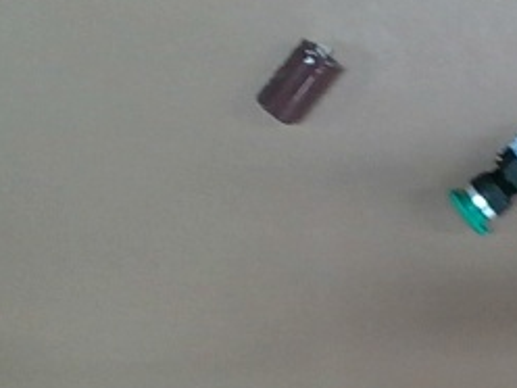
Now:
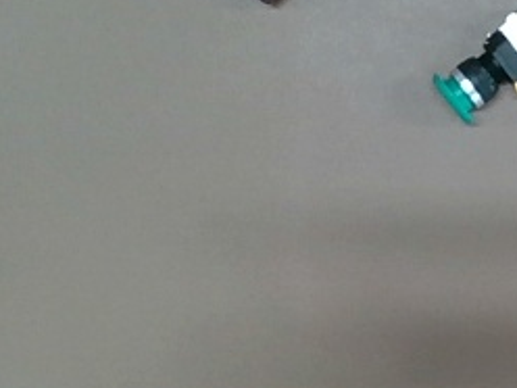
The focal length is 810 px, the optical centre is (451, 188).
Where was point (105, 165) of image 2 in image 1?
[139, 273]
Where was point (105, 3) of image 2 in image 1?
[135, 122]
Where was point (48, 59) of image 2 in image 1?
[84, 175]
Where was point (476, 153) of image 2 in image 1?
[490, 259]
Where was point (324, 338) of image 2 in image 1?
out of view
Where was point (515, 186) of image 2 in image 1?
out of view
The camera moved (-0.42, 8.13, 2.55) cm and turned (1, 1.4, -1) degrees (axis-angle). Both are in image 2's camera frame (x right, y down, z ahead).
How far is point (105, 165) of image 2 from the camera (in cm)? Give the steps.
In image 1: (139, 273)
Lens distortion: small
With the camera's turn undone = (139, 273) rotated by (-1, -1.4, 1) degrees = (114, 283)
Shift in y = 283 - 165 = 118 px
Pixels from centre = 283 - 188 = 95 px
Depth = (focal length × move down - pixels from centre × move ahead) / shift = (810 × 8.13 - 95 × 2.55) / 118 = (6585.3 - 242.25) / 118 = 6343.05 / 118 = 53.8 cm
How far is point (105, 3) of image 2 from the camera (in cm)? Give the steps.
In image 1: (135, 122)
Lens distortion: small
With the camera's turn undone = (135, 122) rotated by (-1, -1.4, 1) degrees = (114, 130)
Shift in y = 130 - 3 = 127 px
Pixels from centre = 130 - 188 = -58 px
Depth = (focal length × move down - pixels from centre × move ahead) / shift = (810 × 8.13 - (-58) × 2.55) / 127 = (6585.3 - (-147.9)) / 127 = 6733.2 / 127 = 53.0 cm
